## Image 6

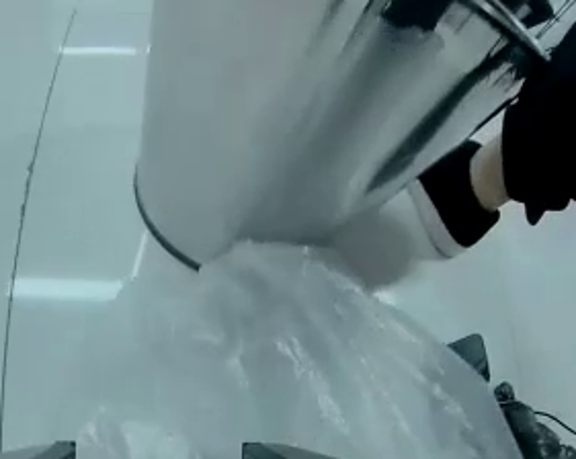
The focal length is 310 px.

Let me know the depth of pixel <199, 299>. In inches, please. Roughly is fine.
12 inches
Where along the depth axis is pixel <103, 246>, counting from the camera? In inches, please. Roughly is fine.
11 inches
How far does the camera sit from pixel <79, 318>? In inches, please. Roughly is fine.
9 inches
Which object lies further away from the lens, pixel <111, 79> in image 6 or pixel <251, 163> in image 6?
pixel <111, 79> in image 6
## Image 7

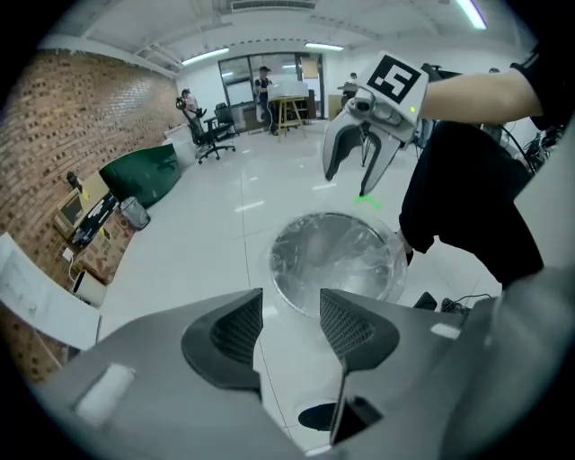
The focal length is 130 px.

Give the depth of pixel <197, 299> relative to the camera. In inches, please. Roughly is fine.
19 inches
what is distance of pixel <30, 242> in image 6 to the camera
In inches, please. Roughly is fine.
10 inches
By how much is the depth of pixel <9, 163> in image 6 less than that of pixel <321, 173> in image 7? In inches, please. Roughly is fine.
33 inches
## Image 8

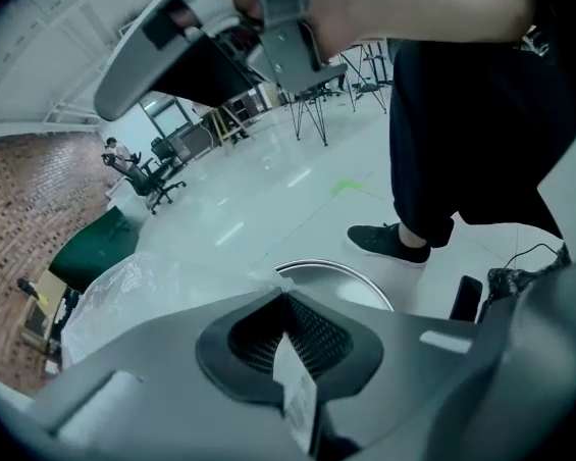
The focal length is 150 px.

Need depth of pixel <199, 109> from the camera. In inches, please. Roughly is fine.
58 inches
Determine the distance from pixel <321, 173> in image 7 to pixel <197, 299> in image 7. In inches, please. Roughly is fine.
47 inches
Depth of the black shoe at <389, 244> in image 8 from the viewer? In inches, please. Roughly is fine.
16 inches
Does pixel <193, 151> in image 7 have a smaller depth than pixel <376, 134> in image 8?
no
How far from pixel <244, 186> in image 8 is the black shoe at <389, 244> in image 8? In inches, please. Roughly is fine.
43 inches
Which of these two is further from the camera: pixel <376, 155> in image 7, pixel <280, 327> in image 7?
pixel <280, 327> in image 7
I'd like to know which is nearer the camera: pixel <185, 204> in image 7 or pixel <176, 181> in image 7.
pixel <185, 204> in image 7
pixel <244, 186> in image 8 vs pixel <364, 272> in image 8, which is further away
pixel <244, 186> in image 8
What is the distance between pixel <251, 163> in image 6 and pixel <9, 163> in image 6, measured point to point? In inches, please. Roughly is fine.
12 inches
